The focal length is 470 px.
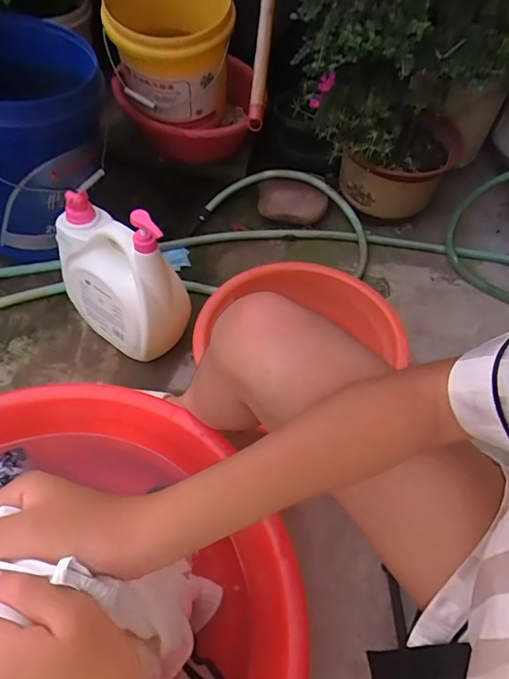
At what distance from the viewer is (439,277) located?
1038 mm

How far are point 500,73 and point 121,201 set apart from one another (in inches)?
33.88

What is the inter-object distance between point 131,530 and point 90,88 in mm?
913

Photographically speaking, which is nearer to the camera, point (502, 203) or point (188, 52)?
point (188, 52)

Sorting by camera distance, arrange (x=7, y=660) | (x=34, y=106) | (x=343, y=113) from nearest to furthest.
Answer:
(x=7, y=660) → (x=34, y=106) → (x=343, y=113)

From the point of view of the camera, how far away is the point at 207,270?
1.043 metres

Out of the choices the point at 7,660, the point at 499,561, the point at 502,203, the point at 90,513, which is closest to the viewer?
the point at 7,660

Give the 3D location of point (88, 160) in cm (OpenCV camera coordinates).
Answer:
(-33.5, -36.1, 93.9)

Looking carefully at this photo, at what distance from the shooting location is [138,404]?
2.103 ft

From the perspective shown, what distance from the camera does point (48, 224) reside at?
94.2 cm

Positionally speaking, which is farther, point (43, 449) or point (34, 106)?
point (34, 106)

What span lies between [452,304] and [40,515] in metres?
0.943

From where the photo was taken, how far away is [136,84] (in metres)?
1.036

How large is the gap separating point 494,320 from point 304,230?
18.20 inches

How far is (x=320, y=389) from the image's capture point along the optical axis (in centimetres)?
36.7

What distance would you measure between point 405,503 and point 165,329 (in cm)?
51.7

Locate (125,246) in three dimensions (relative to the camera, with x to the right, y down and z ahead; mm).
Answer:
(-207, -149, 746)

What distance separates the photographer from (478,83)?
2.820 feet

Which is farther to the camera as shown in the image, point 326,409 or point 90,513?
point 326,409

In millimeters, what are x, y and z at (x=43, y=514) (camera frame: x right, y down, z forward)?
(-112, 93, 248)

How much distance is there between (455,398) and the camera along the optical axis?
311 mm

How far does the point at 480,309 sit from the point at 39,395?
0.869m

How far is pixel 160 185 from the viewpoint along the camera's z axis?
1136 mm
